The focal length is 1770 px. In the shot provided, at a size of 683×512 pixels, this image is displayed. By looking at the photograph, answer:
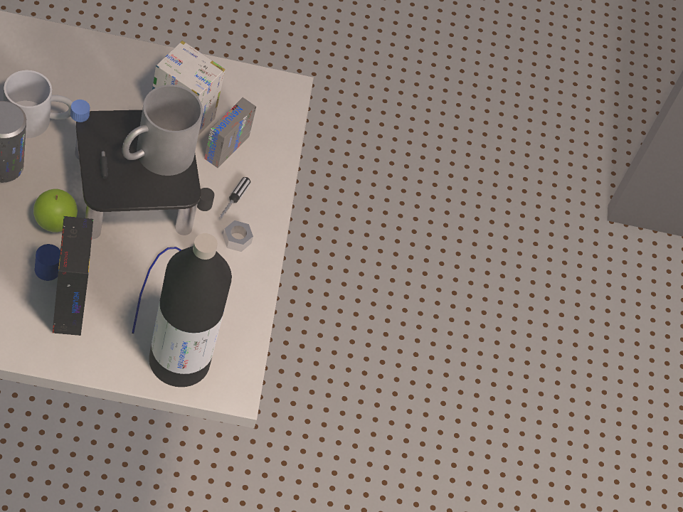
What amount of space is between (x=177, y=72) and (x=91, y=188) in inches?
9.03

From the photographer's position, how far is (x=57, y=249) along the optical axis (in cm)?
254.0

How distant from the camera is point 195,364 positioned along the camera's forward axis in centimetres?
245.6

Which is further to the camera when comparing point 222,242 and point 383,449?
point 383,449

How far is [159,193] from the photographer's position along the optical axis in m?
2.57

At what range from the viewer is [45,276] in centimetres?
254.9

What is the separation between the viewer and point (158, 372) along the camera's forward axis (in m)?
2.49

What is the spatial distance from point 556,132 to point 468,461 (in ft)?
2.96

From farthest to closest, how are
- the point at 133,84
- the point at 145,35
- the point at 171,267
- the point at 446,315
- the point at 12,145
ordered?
the point at 145,35 > the point at 446,315 > the point at 133,84 > the point at 12,145 > the point at 171,267

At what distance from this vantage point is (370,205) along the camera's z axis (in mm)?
3908

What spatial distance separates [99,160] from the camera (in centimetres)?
258.2

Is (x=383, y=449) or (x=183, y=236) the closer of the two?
(x=183, y=236)

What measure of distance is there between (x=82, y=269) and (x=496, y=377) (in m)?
1.53

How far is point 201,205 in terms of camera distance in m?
2.66

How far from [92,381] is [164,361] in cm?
11.1

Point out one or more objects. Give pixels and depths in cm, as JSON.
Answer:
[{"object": "nut", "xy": [235, 242], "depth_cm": 262.8}, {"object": "mug", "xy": [34, 100], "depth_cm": 271.4}]

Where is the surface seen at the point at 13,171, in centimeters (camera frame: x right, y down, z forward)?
(-48.4, -12.6, 261.4)

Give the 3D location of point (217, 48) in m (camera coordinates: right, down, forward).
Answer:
(-0.285, -0.476, 4.066)
